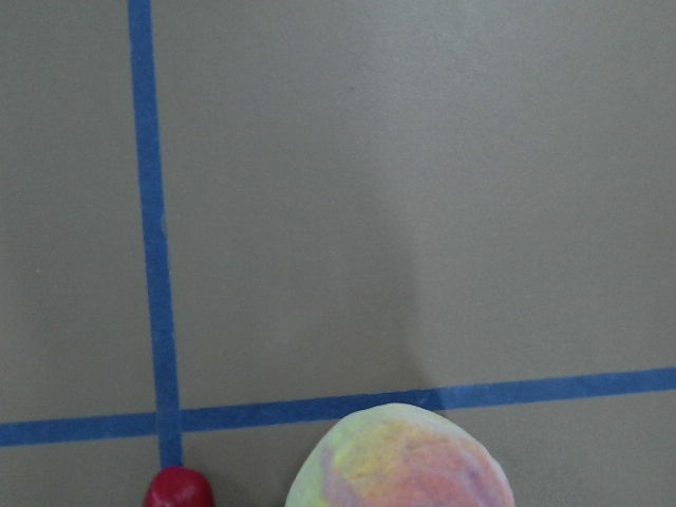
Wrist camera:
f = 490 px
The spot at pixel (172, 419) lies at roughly 21.0 centimetres from the camera.
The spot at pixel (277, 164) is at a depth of 21.5 centimetres.
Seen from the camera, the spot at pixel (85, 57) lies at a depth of 21.4 centimetres.
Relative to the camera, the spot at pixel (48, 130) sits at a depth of 21.2 centimetres.
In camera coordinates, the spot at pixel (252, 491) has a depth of 21.0 centimetres.
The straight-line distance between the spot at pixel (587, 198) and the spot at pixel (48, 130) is 24.1 centimetres.
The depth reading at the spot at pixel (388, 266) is 21.5 centimetres.
